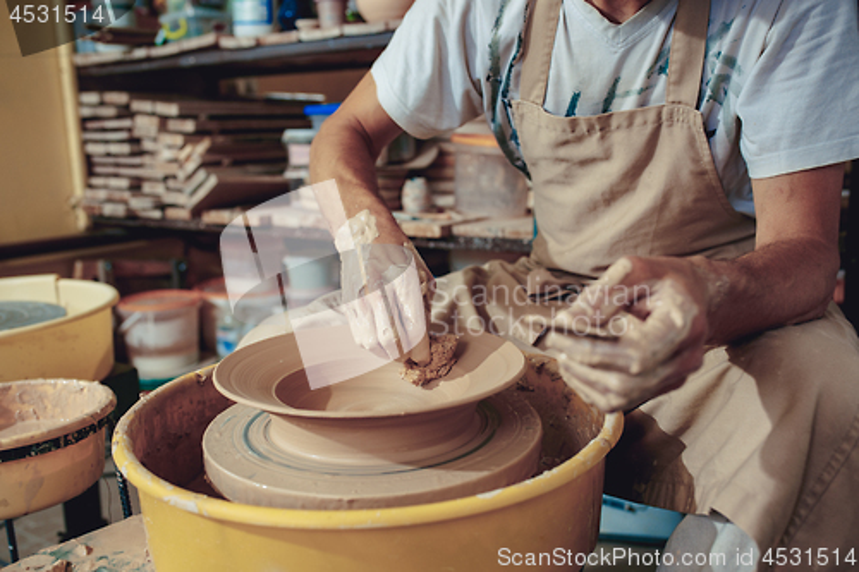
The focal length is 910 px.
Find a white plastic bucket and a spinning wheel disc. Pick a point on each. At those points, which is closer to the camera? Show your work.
White plastic bucket: pixel (160, 330), depth ≈ 178.1 cm
Spinning wheel disc: pixel (375, 466), depth ≈ 95.1 cm
Depths: 95.1 < 178.1
Closer to the camera: spinning wheel disc
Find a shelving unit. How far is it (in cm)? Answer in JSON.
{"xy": [253, 64], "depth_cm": 195.1}
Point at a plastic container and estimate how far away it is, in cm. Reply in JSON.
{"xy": [224, 316], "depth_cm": 188.8}
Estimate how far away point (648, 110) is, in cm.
110.6
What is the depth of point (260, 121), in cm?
204.1
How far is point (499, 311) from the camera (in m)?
1.195
